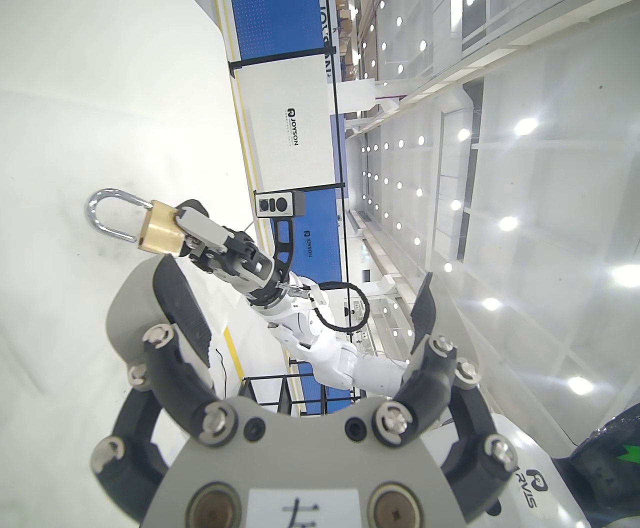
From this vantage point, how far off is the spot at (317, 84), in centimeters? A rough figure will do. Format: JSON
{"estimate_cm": 220}
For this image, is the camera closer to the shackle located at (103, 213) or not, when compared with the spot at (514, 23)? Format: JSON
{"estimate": true}
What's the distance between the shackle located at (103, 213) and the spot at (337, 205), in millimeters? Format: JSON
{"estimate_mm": 2689}
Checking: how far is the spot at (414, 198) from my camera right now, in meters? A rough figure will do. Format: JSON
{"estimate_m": 5.77}
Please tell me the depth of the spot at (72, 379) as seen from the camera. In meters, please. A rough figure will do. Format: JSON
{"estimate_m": 0.17}
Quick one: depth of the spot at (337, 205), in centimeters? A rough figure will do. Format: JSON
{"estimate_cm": 278}
